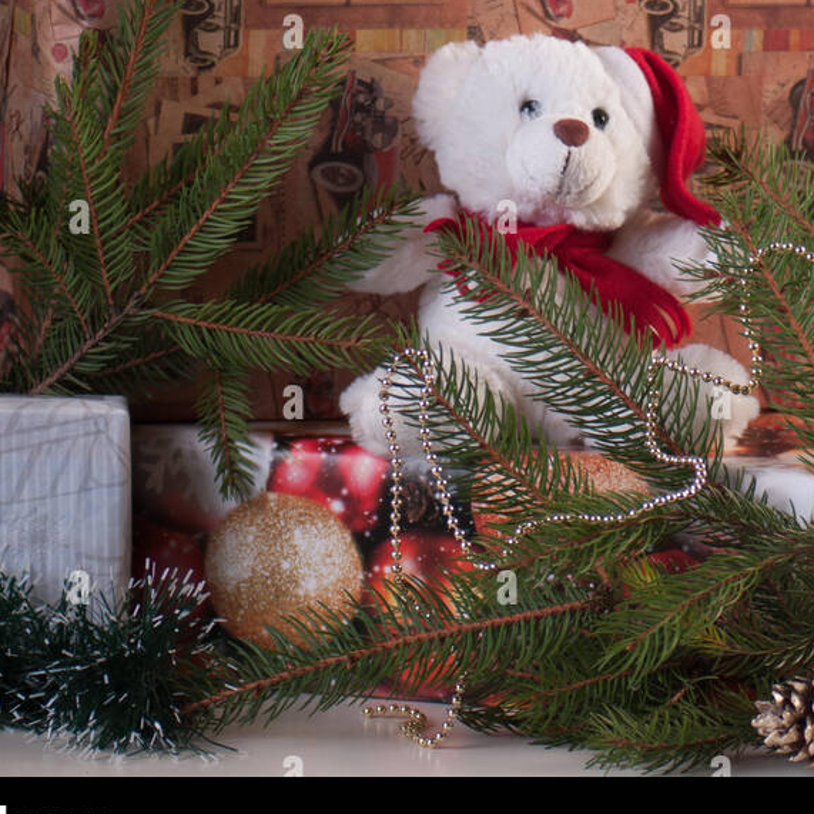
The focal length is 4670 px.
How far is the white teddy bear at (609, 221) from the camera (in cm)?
184.7
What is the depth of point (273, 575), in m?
1.836
